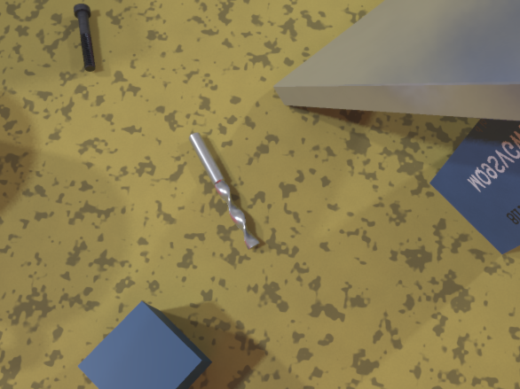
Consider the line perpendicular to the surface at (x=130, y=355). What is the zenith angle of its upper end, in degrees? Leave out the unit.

0

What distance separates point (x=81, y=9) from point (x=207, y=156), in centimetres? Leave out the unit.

11.8

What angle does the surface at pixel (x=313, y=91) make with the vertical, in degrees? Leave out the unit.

0

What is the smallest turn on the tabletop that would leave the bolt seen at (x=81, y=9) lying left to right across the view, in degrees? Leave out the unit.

78

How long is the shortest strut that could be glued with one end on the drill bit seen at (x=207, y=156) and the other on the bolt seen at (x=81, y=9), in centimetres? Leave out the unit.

6.9

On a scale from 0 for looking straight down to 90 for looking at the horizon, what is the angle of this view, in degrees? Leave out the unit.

19

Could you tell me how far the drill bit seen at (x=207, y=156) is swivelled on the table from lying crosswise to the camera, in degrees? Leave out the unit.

62

